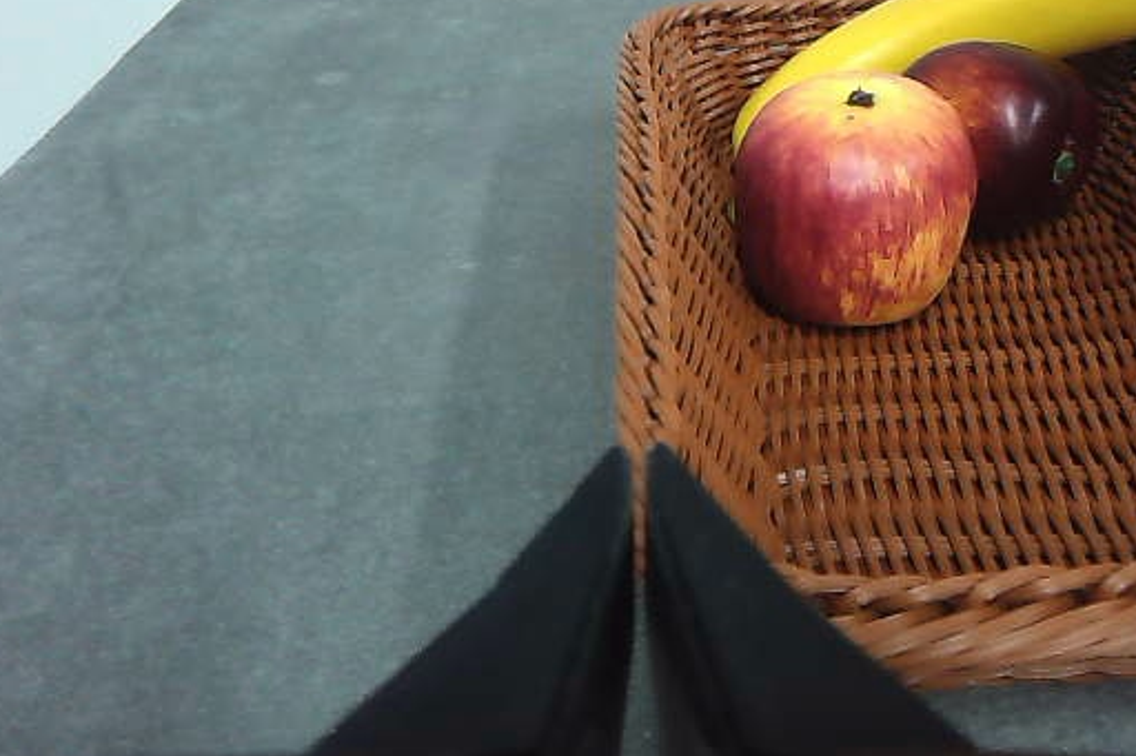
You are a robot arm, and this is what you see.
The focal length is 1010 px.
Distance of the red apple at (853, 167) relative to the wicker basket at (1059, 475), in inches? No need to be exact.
4 in
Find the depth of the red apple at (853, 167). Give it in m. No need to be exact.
0.27 m
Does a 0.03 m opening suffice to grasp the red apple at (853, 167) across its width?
nope
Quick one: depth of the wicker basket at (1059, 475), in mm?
258 mm
